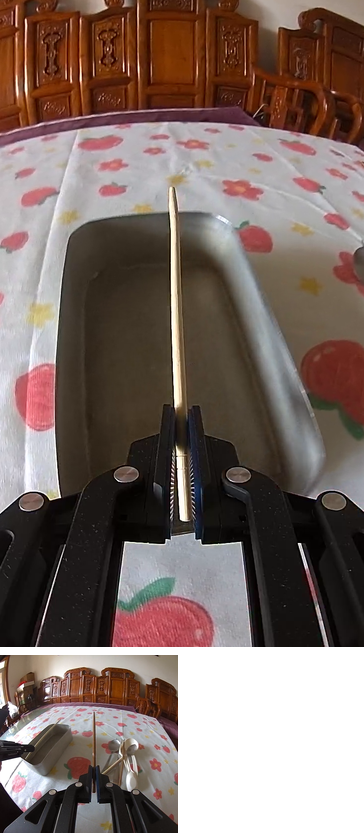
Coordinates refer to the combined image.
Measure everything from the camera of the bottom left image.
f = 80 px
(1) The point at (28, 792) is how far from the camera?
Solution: 171 mm
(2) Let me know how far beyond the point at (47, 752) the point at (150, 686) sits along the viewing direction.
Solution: 506 mm
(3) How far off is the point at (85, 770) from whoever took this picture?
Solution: 234 mm
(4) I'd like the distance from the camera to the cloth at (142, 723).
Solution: 444 mm
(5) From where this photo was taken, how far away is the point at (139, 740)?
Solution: 321 mm
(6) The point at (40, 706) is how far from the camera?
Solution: 1479 mm
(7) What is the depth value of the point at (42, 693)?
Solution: 1462 mm
